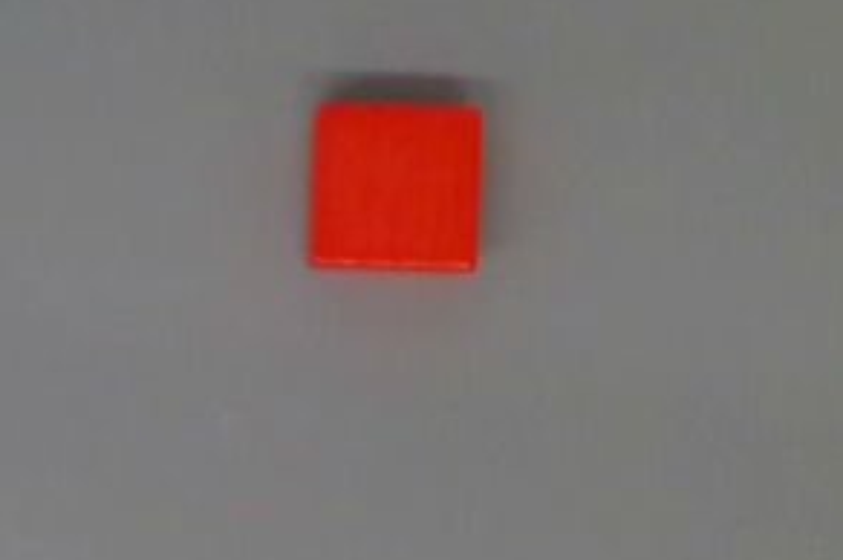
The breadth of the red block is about 43 millimetres.
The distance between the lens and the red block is 464 millimetres.
